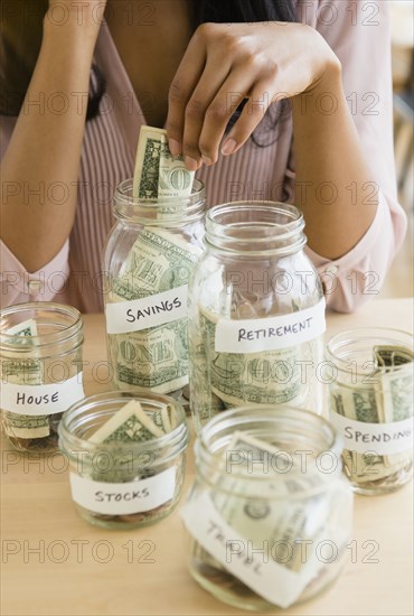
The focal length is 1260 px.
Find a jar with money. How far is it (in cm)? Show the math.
Location: (254, 311)
Opposite edges: (252, 403), (259, 202)
Apparent span = sqrt((259 - 252)^2 + (403 - 202)^2) = 201 px
Actual span ≈ 15.4 cm
Distance = focal length * actual span / apparent span = 1260 * 15.4 / 201 = 96.5 cm
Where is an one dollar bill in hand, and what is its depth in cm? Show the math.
Location: (159, 168)
Opposite edges: (142, 127), (170, 196)
Apparent span = sqrt((170 - 142)^2 + (196 - 127)^2) = 74 px
Actual span ≈ 6.0 cm
Distance = focal length * actual span / apparent span = 1260 * 6.0 / 74 = 102.2 cm
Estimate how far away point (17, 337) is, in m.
0.997
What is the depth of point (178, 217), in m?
1.008
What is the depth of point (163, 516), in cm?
93.0
